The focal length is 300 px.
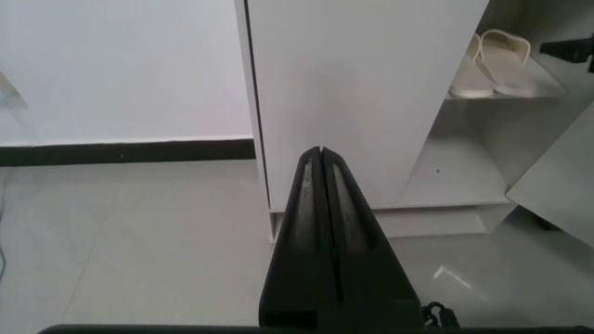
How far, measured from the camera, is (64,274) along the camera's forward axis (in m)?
0.581

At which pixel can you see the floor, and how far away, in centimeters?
[445, 273], 59.8 centimeters

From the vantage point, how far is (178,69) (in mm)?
573

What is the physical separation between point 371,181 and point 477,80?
0.656 ft

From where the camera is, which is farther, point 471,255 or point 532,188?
point 471,255

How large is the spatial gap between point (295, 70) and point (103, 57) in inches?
17.12

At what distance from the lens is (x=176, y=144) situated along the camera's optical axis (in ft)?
2.289

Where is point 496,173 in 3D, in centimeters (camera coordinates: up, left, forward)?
(-0.9, -37.9, 56.6)

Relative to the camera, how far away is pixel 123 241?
24.49 inches

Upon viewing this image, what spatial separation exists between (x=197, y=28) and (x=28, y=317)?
1.950 ft

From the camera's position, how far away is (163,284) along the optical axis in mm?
572

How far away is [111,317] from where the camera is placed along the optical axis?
0.531 meters

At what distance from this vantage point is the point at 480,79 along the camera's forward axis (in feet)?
1.352

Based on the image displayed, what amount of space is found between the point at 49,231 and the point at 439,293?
803 millimetres

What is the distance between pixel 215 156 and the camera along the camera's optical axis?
2.390 ft

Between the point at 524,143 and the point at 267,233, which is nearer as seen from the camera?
the point at 524,143

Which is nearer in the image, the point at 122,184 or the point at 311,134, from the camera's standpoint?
the point at 311,134

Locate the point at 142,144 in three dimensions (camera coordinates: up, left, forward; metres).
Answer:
(0.058, 0.350, 0.694)
